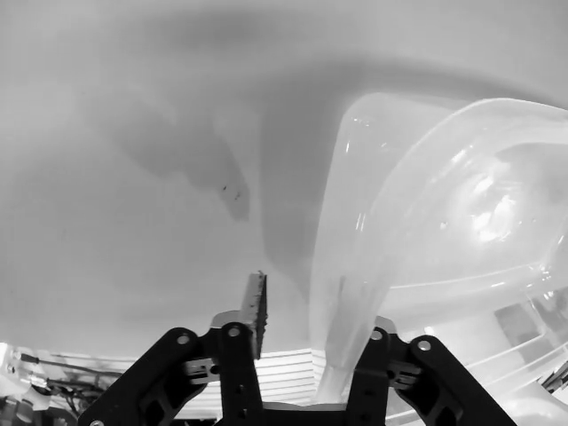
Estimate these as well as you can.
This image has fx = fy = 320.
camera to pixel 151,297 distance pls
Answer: 0.199 m
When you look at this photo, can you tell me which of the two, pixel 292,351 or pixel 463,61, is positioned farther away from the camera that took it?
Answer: pixel 292,351
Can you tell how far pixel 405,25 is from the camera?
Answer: 0.129 m
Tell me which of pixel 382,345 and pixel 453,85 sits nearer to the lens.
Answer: pixel 382,345
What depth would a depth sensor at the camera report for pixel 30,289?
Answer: 0.180 m
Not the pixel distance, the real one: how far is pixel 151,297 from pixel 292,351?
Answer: 0.129 m
